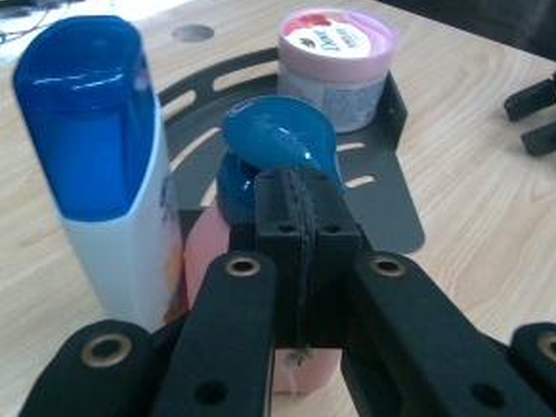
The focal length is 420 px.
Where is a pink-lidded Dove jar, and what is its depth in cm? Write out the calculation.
Pixel: (335, 41)
Opposite edges: (280, 49), (383, 84)
Span in the image = sqrt((383 - 280)**2 + (84 - 49)**2) = 109 px
True span ~ 8.8 cm
Depth = focal length * true span / span in the image = 420 * 8.8 / 109 = 33.9 cm
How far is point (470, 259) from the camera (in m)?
0.27
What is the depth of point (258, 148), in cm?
12.6
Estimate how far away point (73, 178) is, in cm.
11.1
